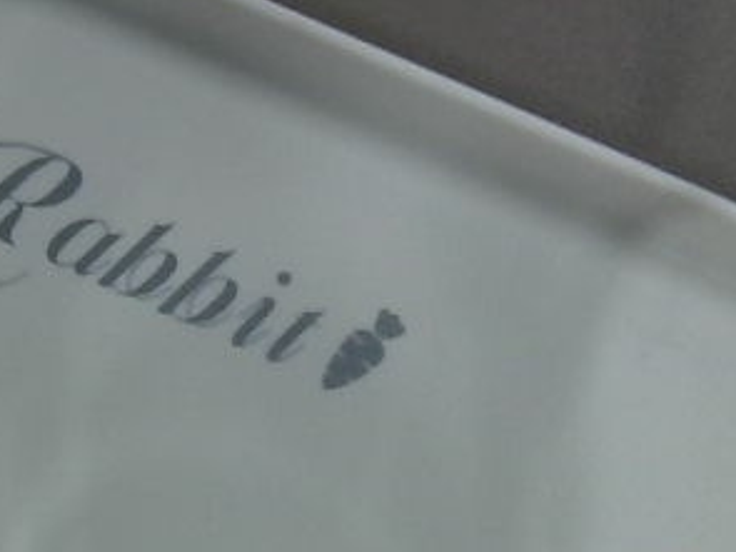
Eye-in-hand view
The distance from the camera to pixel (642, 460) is 8.0 in.
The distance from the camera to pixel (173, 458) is 7.7 in.
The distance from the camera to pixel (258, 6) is 7.6 in.
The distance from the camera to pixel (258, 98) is 8.0 in.
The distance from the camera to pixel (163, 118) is 7.9 in.
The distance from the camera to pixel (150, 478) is 7.7 in.
